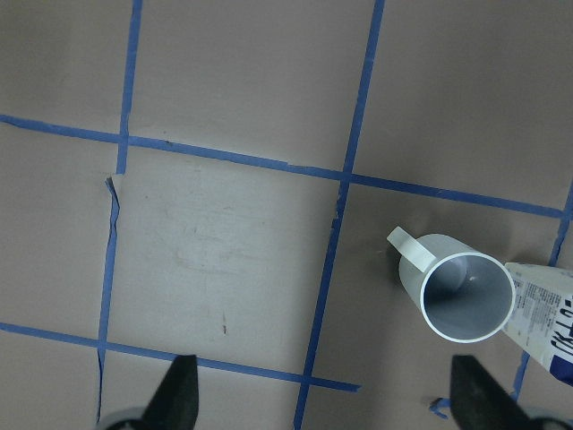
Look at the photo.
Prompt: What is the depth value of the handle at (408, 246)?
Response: Somewhere near 37.6 centimetres.

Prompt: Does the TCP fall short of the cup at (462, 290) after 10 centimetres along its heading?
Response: yes

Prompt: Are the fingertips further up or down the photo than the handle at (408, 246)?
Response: In the photo, the fingertips appear further down.

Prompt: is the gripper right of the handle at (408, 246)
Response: no

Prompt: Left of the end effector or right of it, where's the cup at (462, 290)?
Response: It's right for the cup at (462, 290).

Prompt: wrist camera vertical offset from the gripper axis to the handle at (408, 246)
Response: Around 0.6 centimetres up, I think.

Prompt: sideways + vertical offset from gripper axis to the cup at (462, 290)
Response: Move 17.3 centimetres right and 5.5 centimetres down.

